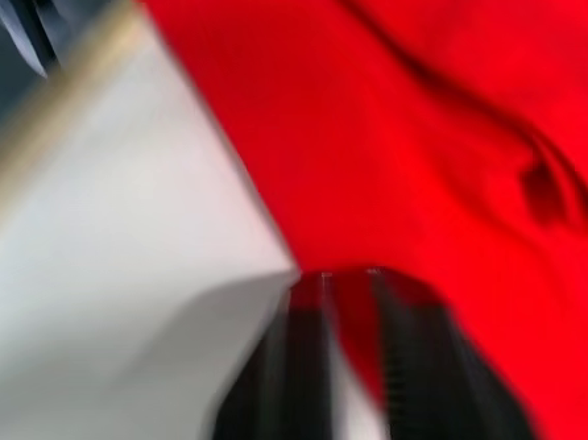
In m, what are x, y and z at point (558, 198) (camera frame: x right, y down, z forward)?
(0.068, -0.006, 0.129)

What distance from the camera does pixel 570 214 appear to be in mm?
127

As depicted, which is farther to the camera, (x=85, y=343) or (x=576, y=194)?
(x=576, y=194)

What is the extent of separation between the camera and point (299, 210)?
0.350ft

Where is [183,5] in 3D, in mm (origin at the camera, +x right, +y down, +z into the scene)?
(-23, -44, 108)

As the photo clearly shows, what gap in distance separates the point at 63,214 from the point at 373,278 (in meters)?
0.060

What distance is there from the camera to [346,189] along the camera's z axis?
0.107 m

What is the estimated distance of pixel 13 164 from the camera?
9.7cm

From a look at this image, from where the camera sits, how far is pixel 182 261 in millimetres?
102

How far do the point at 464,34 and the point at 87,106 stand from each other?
0.088m

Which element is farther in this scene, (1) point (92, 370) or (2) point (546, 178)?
(2) point (546, 178)

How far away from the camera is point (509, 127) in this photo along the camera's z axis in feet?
0.411

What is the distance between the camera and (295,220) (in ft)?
0.349

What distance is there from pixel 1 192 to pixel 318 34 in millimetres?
69

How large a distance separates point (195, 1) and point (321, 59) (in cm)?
2.8

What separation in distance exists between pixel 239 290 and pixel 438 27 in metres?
0.078

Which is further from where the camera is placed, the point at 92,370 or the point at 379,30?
the point at 379,30

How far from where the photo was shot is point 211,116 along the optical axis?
0.108 m

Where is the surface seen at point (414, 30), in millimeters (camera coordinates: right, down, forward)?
(28, -44, 120)

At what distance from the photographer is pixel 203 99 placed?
10.8 cm
